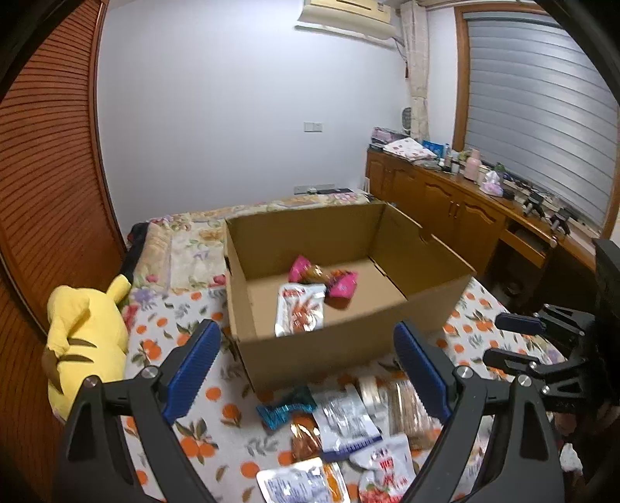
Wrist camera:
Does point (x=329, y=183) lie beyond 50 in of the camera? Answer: Yes.
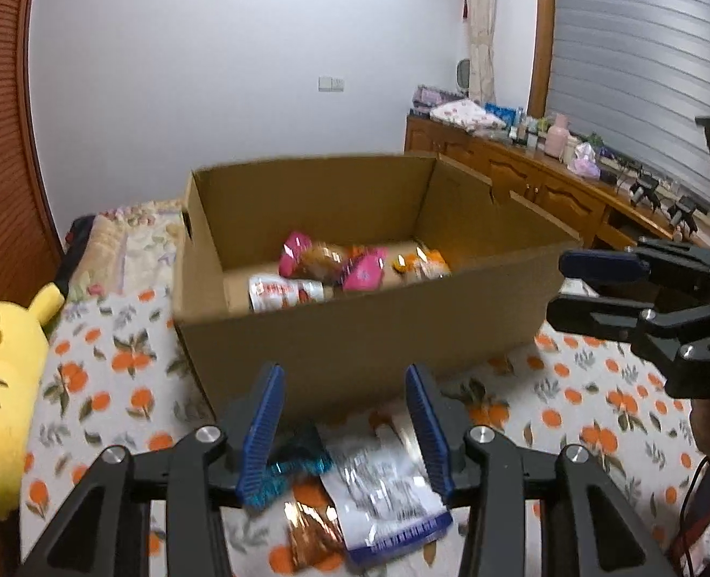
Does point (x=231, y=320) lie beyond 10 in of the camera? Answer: No.
